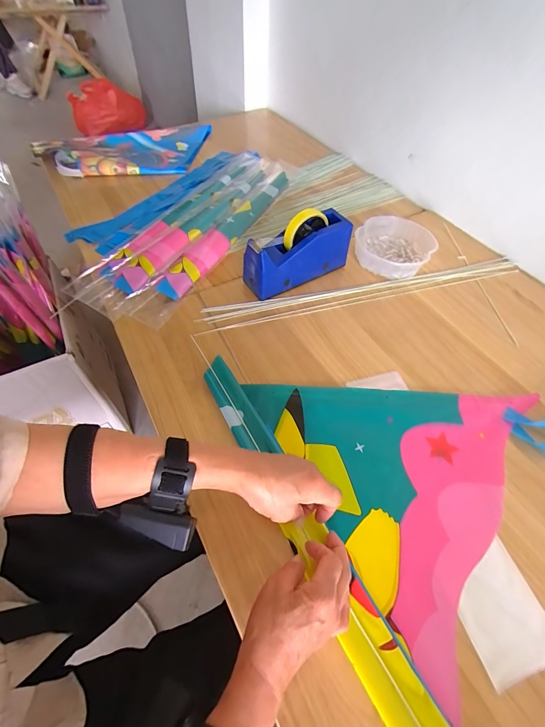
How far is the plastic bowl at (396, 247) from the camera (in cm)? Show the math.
Edges: (354, 246), (438, 246)
Actual size ≈ 17.4 cm
Size in the image = 438 − 354 = 84 px
Focal length ≈ 330 px
Depth = focal length × actual size / size in the image = 330 × 17.4 / 84 = 68.4 cm
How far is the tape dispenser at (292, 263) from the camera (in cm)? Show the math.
Edges: (243, 275), (351, 233)
Actual size ≈ 21.2 cm
Size in the image = √((351 − 243)² + (275 − 233)²) = 116 px
Depth = focal length × actual size / size in the image = 330 × 21.2 / 116 = 60.3 cm
